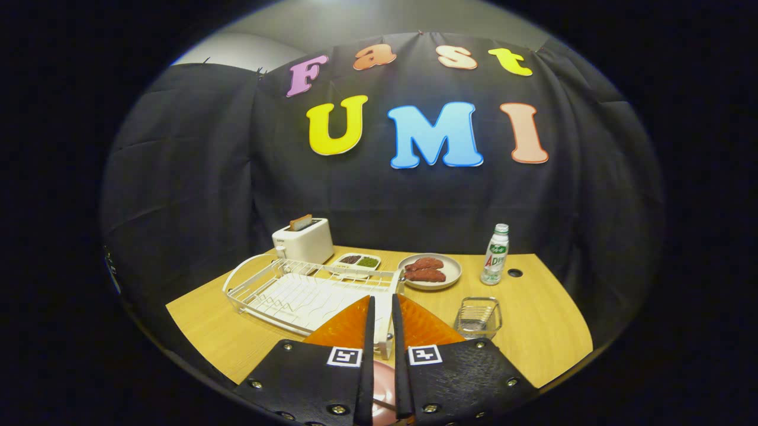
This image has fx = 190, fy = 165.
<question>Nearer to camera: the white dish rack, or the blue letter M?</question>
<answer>the white dish rack</answer>
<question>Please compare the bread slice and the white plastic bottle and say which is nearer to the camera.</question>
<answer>the white plastic bottle</answer>
